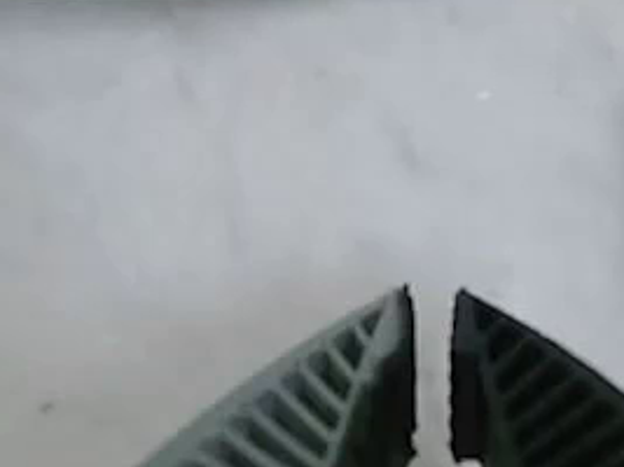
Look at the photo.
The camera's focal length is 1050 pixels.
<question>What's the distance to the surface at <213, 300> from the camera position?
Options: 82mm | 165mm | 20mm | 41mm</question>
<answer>165mm</answer>
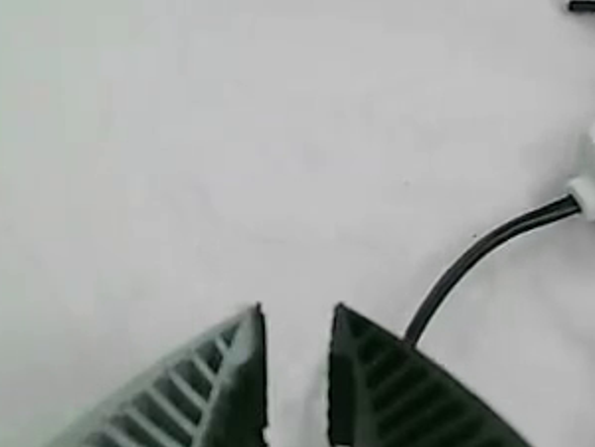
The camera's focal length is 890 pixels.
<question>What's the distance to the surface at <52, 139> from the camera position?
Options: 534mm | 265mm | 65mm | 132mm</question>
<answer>265mm</answer>
